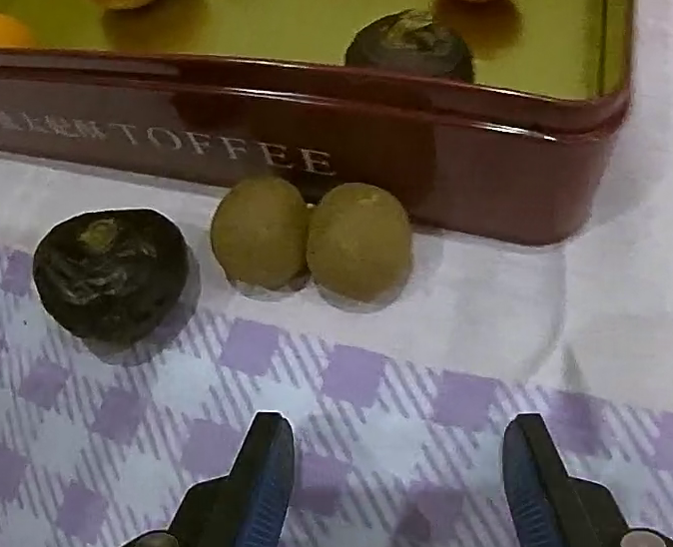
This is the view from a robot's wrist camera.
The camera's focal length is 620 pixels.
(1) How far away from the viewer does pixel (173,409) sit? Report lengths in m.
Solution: roughly 0.142 metres
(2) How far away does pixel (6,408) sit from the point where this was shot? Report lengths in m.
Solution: roughly 0.147 metres
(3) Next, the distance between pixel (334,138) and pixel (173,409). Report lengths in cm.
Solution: roughly 7.3 centimetres
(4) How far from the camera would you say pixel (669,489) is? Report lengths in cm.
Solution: roughly 11.6 centimetres
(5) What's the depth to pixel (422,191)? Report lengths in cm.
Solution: roughly 13.7 centimetres
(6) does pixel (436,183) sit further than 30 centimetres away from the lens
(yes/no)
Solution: no
